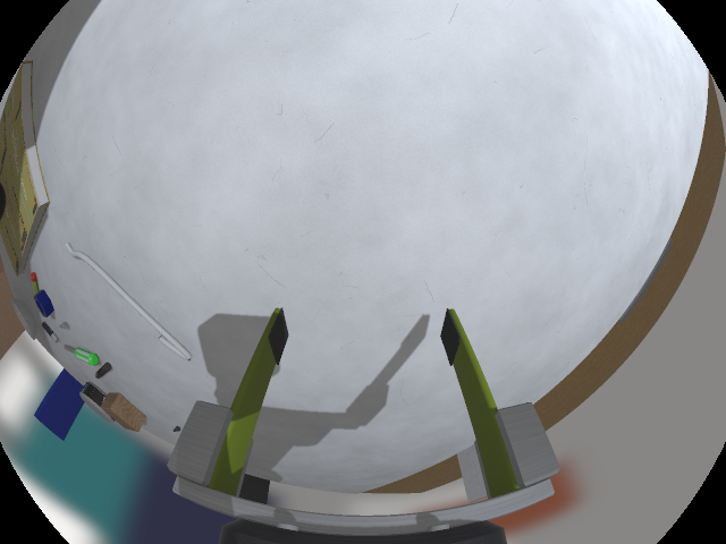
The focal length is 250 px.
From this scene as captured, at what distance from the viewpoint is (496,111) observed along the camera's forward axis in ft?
0.277

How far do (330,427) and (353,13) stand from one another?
0.296 meters

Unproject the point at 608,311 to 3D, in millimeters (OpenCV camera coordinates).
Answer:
(232, 37, 152)

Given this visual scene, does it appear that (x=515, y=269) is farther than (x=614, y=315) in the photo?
No

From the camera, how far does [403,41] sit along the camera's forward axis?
7.0cm

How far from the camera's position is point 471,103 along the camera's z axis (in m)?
0.084

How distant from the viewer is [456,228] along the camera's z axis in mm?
113

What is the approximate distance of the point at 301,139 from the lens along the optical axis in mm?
91

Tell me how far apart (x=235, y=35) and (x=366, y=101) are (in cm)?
7.0

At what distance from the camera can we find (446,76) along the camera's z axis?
78 millimetres

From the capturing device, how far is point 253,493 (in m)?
1.315

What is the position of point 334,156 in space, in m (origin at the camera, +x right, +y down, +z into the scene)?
(-0.012, -0.048, 0.096)

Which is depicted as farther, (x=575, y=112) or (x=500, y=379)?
(x=500, y=379)

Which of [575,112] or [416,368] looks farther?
[416,368]

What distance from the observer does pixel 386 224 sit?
11.1cm

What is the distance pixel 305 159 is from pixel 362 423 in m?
0.217

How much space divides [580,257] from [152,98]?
0.268m
